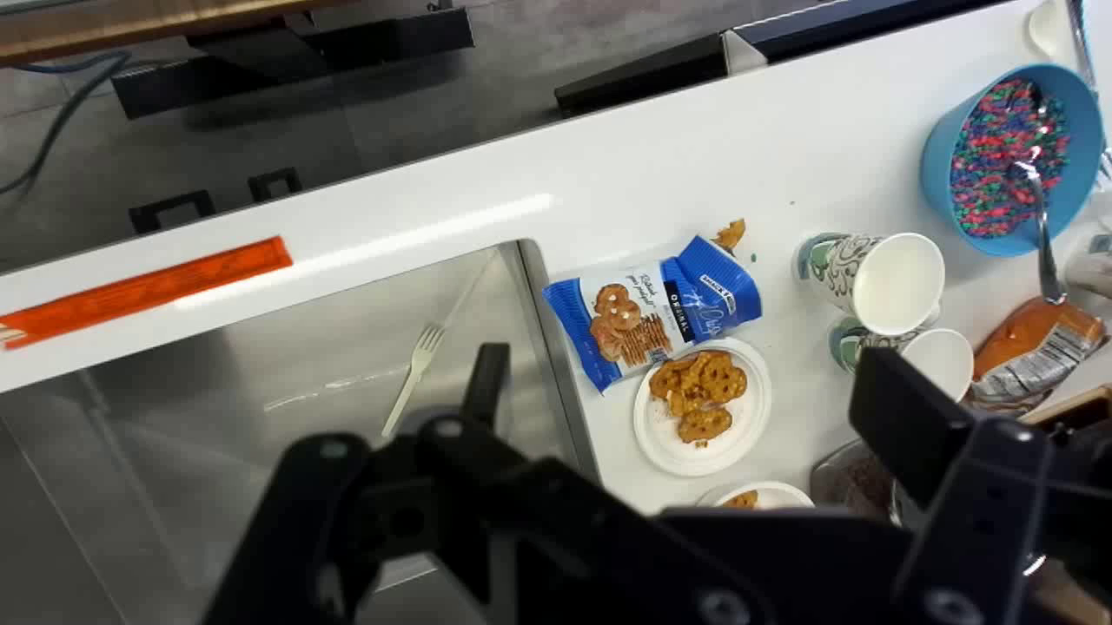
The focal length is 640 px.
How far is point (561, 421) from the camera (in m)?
0.832
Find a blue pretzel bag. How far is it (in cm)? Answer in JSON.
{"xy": [638, 311], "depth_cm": 55.7}
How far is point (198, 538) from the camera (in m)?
0.762
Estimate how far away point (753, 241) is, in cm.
62.8
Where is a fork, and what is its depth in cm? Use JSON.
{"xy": [426, 345], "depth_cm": 76.6}
